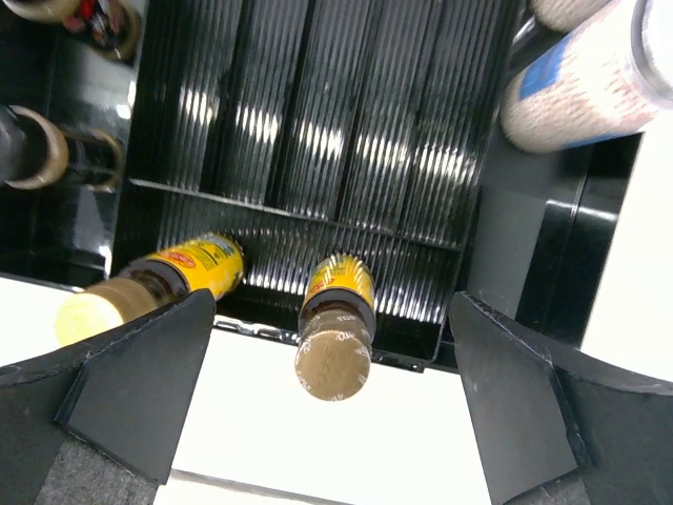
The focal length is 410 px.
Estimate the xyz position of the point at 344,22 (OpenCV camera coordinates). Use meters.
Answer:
(0.000, -0.151, 0.272)

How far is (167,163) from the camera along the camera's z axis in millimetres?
282

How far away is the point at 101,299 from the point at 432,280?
0.211m

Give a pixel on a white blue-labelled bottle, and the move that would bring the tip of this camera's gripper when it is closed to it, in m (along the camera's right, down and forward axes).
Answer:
(589,84), offset (0.112, -0.091, 0.029)

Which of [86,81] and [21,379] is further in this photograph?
[86,81]

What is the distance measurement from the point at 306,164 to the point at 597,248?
19.7 centimetres

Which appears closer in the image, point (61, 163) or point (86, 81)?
point (61, 163)

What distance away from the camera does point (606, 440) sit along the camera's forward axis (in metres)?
0.060

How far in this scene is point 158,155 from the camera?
0.275m

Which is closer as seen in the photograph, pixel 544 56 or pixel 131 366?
pixel 131 366

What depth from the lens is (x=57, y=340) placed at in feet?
0.487

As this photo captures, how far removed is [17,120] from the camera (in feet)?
0.645

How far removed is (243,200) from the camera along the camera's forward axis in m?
0.287

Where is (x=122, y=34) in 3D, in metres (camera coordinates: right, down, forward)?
(-0.142, -0.138, 0.260)

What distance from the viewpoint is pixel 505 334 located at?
101mm

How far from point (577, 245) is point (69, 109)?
1.199ft

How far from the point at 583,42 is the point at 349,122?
5.67 inches

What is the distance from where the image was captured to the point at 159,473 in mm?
110
